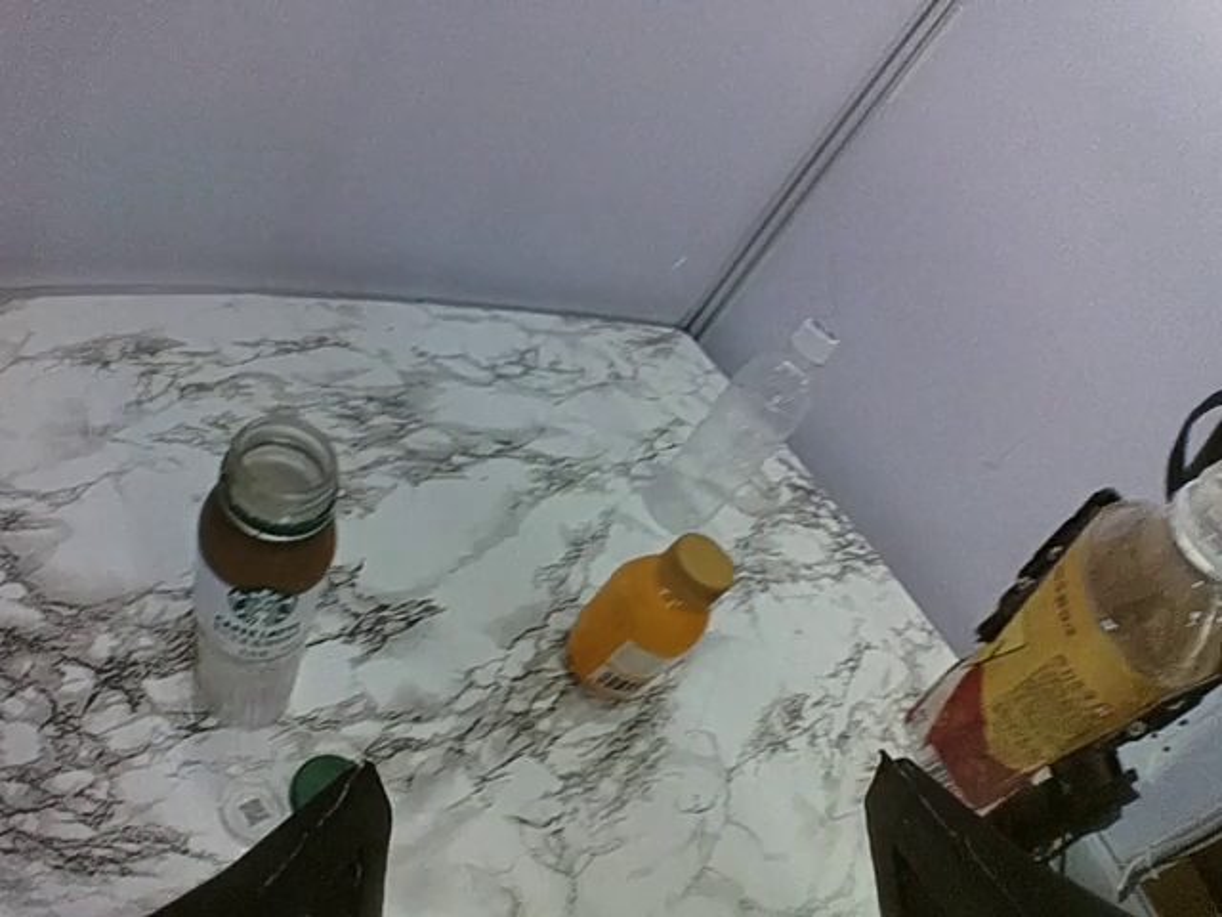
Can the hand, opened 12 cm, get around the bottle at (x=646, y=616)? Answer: yes
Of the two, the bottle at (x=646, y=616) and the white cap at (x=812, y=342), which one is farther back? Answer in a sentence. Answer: I think the white cap.
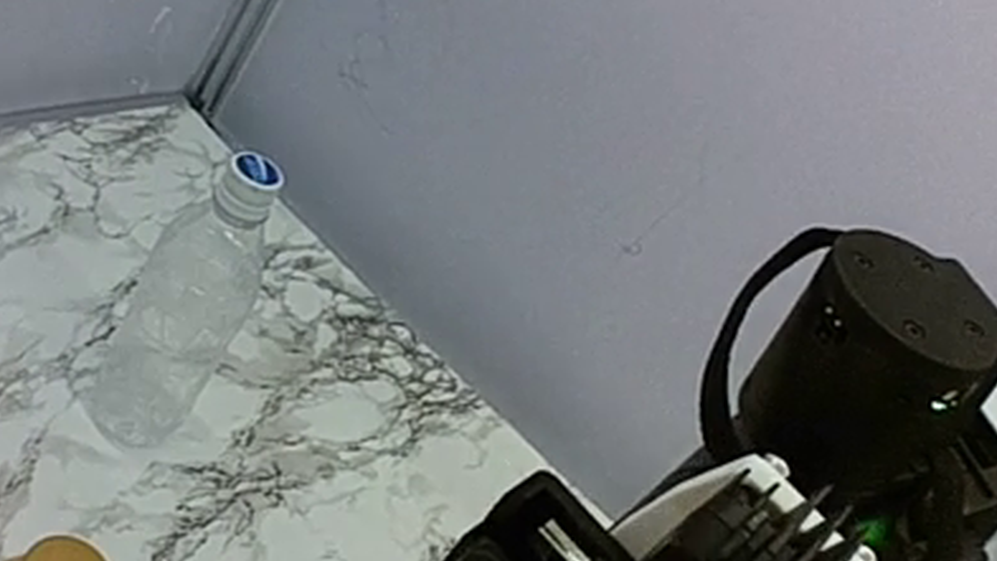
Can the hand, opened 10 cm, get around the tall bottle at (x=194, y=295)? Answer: yes
